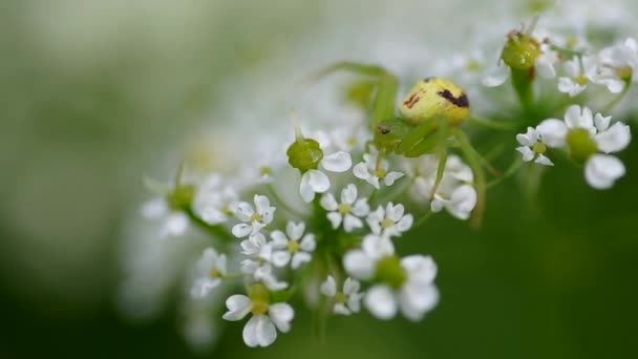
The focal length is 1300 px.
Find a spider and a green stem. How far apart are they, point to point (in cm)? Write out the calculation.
Spider: at (419, 121), depth ≈ 7.2 cm
Green stem: at (208, 227), depth ≈ 7.9 cm
Offset in the image plane ≈ 1.4 cm
Depth offset = 7.9 - 7.2 = 0.7 cm
Distance = √(offset in the image plane² + depth offset²) = √(1.4² + 0.7²) = 1.6 cm
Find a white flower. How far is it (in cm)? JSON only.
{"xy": [596, 140], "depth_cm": 6.8}
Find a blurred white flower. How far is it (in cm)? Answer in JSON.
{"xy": [259, 319], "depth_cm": 7.0}
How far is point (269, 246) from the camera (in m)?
0.070
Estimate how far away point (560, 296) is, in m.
0.098
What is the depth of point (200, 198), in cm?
8.0
